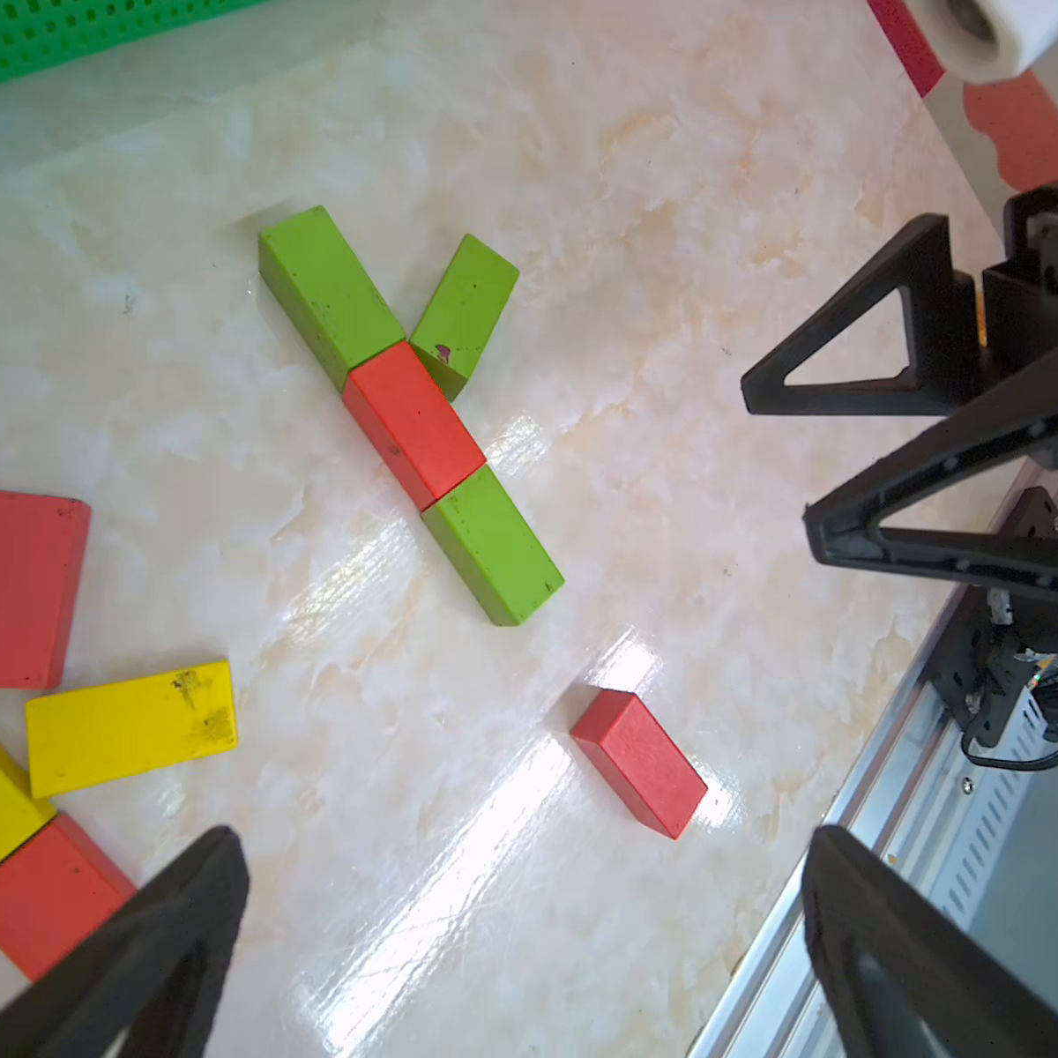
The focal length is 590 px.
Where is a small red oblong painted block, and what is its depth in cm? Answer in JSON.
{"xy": [396, 402], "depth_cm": 24.3}
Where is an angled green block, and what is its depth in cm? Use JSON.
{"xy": [455, 328], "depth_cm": 25.8}
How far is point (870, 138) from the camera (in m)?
0.46
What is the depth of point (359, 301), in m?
0.24
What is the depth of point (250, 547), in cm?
23.9
